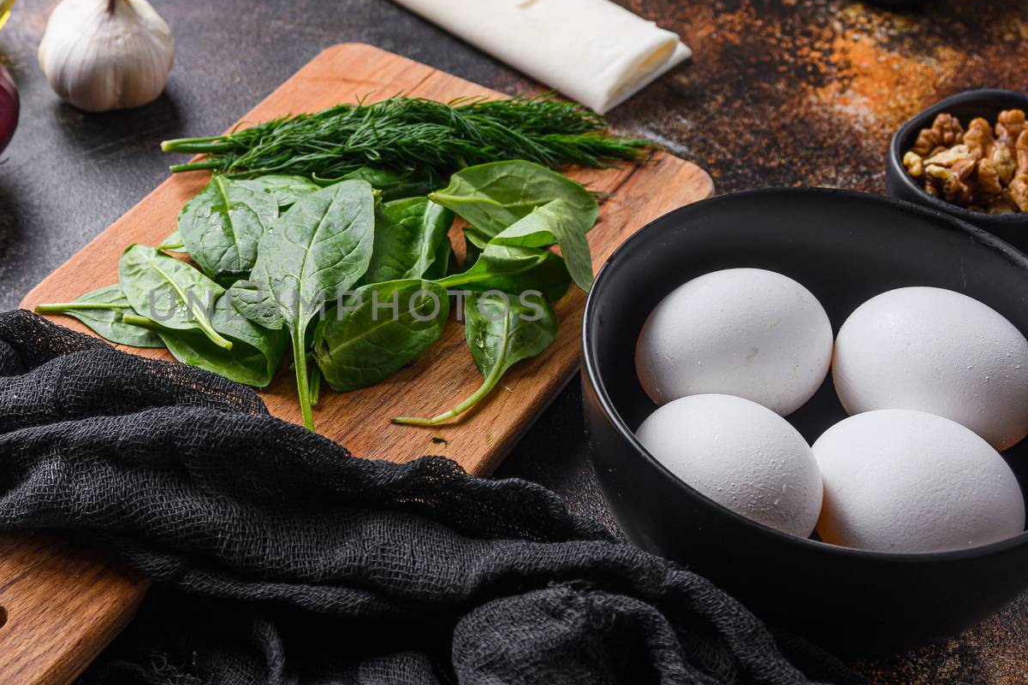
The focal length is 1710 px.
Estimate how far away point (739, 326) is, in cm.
51.8
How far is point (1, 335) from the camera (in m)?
0.548
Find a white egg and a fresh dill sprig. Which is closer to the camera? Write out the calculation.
White egg: at (737, 340), depth ≈ 51.8 cm
Fresh dill sprig: at (413, 139), depth ≈ 62.5 cm
Comparison: 51.8 < 62.5
Closer to the camera: white egg
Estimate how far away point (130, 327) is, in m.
0.573
